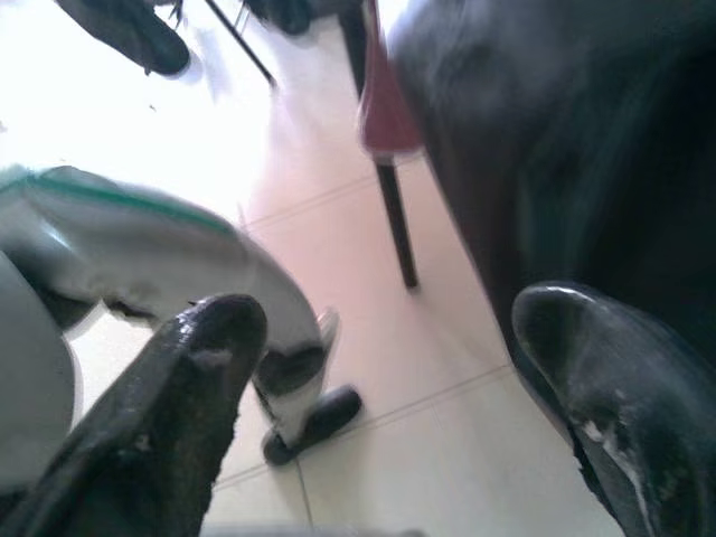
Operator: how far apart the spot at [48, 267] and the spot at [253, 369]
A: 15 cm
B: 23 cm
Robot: B
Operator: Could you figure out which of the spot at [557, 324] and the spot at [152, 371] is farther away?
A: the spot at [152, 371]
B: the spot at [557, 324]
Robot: B
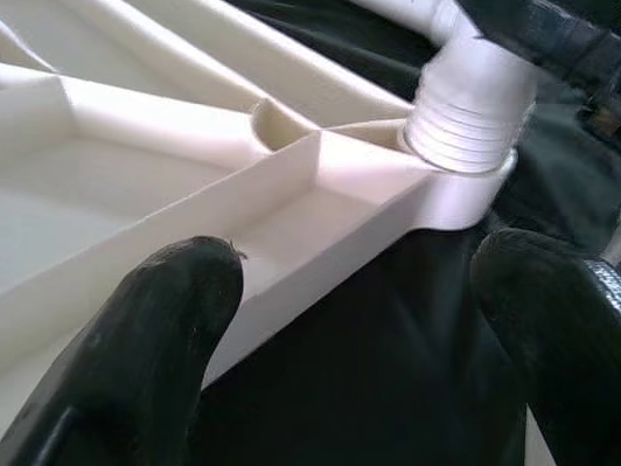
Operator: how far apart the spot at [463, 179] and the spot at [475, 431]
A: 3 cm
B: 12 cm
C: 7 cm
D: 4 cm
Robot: B
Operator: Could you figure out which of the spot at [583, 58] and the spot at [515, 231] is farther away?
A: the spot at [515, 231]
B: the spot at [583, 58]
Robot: B
